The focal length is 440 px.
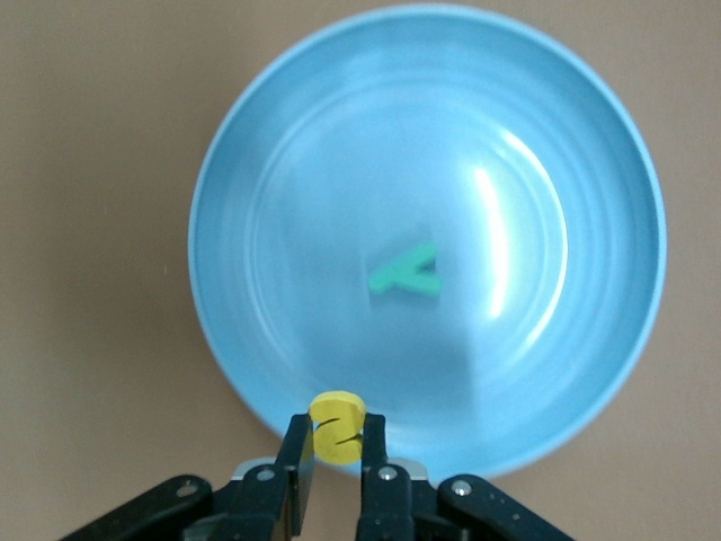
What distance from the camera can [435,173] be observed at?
0.196 metres

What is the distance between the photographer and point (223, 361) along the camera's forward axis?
196mm

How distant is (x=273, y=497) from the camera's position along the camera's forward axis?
0.106m

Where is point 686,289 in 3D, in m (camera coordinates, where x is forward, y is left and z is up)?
(0.187, -0.140, -0.006)

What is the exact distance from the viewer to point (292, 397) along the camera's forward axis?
20.3 cm

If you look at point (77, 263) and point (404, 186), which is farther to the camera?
point (77, 263)

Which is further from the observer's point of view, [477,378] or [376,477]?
[477,378]

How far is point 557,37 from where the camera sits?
18.9cm

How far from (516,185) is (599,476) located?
0.138 m

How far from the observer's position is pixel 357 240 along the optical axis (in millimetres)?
204

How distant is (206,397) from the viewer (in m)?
0.231

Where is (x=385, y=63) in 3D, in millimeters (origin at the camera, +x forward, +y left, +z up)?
(188, -9, 92)

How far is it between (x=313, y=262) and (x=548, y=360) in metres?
0.114

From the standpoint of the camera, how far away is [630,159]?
16.8 cm

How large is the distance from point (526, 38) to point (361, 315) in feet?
0.437

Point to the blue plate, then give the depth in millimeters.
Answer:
[562,147], 182 millimeters

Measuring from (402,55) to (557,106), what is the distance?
0.068 meters

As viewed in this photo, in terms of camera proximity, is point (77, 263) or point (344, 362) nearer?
point (344, 362)
